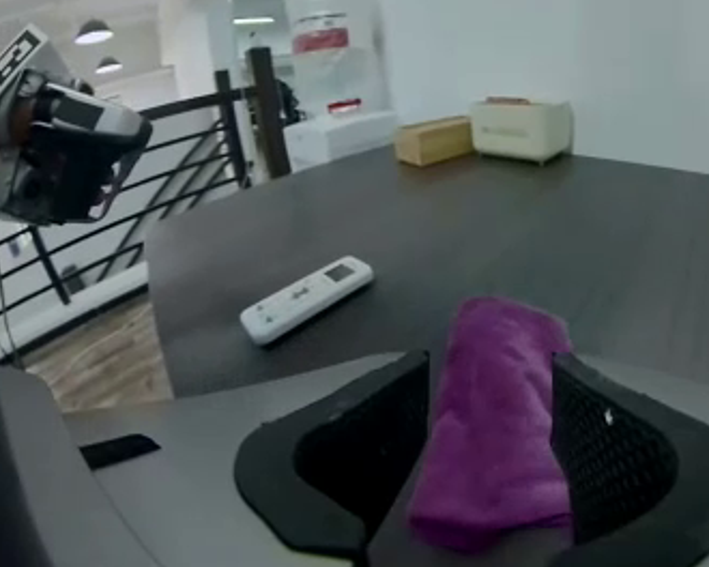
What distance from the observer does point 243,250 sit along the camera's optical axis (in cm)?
50.6

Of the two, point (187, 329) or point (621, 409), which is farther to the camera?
point (187, 329)

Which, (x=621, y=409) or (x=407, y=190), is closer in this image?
(x=621, y=409)

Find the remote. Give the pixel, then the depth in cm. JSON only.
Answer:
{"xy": [310, 299], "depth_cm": 33.0}

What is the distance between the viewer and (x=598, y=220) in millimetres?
343

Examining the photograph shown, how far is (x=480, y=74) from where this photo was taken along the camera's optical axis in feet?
2.209

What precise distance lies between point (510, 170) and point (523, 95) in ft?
0.787

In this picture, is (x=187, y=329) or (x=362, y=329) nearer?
(x=362, y=329)

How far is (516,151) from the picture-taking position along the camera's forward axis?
0.570 m

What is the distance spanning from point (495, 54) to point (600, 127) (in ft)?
1.085

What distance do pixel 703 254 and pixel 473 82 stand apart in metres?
0.713

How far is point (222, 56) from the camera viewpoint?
12.636 feet

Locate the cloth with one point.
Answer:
[499,428]

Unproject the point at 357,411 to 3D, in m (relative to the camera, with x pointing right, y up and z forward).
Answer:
(0.000, -0.030, 0.080)

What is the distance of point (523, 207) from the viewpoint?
0.425 meters

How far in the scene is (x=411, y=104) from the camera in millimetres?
933

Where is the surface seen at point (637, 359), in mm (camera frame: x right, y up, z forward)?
(199, -72, 185)

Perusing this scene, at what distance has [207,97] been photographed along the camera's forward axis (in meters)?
2.022

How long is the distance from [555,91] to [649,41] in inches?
9.46
